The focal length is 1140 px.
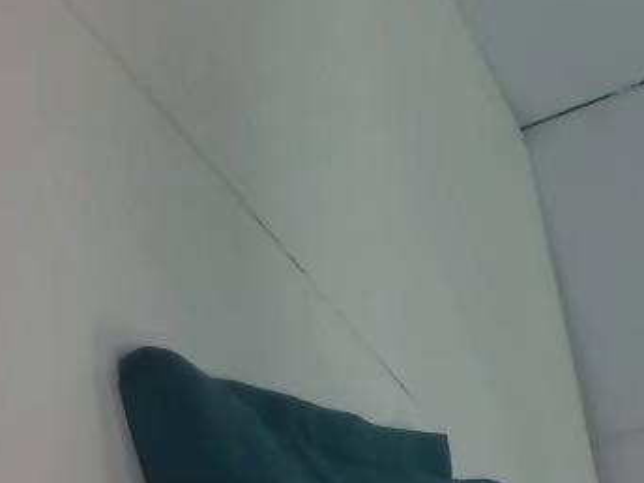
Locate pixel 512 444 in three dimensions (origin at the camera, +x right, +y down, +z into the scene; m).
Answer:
(0.122, 0.130, 0.724)

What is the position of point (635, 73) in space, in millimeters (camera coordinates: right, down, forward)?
(317, -170, 1152)

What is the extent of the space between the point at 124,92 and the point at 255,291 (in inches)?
3.60

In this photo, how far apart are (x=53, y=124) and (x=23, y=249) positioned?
0.05 metres

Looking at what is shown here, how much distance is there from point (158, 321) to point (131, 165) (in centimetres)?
5.4

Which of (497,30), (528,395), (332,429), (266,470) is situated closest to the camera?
(266,470)

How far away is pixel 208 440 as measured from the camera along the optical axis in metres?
0.32

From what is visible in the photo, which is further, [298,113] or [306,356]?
[298,113]

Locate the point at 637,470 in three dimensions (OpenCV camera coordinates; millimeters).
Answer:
(267, 195, 957)

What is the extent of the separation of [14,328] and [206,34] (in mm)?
219

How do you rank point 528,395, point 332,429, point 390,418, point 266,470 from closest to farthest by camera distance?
point 266,470
point 332,429
point 390,418
point 528,395

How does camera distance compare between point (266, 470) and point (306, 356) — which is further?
point (306, 356)

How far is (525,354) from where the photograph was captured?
85.4 centimetres

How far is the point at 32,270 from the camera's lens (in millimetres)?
304

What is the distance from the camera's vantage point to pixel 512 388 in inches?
30.56

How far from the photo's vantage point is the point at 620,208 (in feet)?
3.61

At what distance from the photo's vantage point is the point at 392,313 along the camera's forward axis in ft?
1.91

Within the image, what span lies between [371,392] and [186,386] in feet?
0.65

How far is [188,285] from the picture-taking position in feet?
1.26

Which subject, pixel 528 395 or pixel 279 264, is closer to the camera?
pixel 279 264

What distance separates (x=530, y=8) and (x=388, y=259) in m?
0.56

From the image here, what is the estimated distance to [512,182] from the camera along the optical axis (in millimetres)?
1046

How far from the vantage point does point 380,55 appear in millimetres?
741
